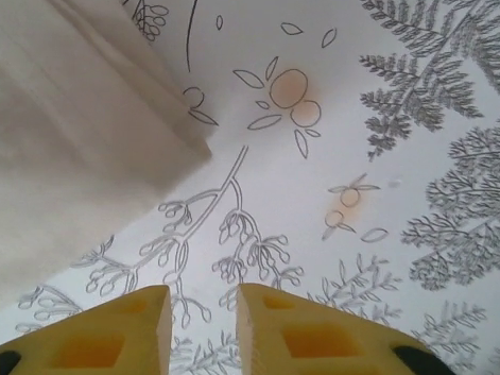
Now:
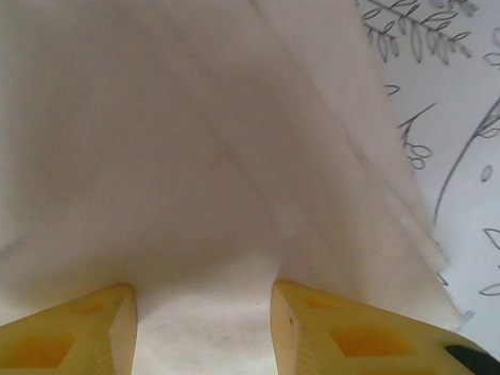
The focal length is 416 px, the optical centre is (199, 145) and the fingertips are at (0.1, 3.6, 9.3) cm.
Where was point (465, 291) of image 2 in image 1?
[236, 128]
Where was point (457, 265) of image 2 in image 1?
[221, 105]
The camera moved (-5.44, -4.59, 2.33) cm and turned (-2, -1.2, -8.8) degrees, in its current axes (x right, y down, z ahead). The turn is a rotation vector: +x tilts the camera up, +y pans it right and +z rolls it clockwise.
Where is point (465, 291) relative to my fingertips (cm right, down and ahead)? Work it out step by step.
Match in image 1: (236, 128)
Lens distortion: small
With the camera's turn undone = (236, 128) rotated by (2, 1.2, 8.8) degrees = (248, 120)
Parallax in x = 248 - 465 = -217 px
Pixels from centre = 248 - 199 = 49 px
Depth = (focal length · move right - pixels from centre · move ahead) / parallax = (416 · (-5.44) - 49 · 2.33) / (-217) = (-2263.04 - 114.17) / (-217) = -2377.21 / (-217) = 11.0 cm
Right of the camera ≈ 7.2 cm
Down from the camera ≈ 3.9 cm
From the fingertips = (right, down, depth) - fingertips = (7.2, 3.9, 11.0) - (0.1, 3.6, 9.3) = (7.1, 0.3, 1.7) cm
Between the fingers? no
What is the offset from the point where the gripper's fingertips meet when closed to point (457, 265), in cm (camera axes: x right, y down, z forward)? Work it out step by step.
Match in image 1: (221, 105)
Lens distortion: small
With the camera's turn undone = (221, 105) rotated by (2, 1.2, 8.8) degrees = (237, 95)
Parallax in x = 237 - 457 = -220 px
Pixels from centre = 237 - 199 = 38 px
Depth = (focal length · move right - pixels from centre · move ahead) / parallax = (416 · (-5.44) - 38 · 2.33) / (-220) = (-2263.04 - 88.54) / (-220) = -2351.58 / (-220) = 10.7 cm
Right of the camera = (x - centre x) · depth / focal length = (457 - 199) · 10.7 / 416 = 6.6 cm
Down from the camera = (y - centre y) · depth / focal length = (265 - 145) · 10.7 / 416 = 3.1 cm
From the fingertips = (right, down, depth) - fingertips = (6.6, 3.1, 10.7) - (0.1, 3.6, 9.3) = (6.5, -0.5, 1.4) cm
Between the fingers? no
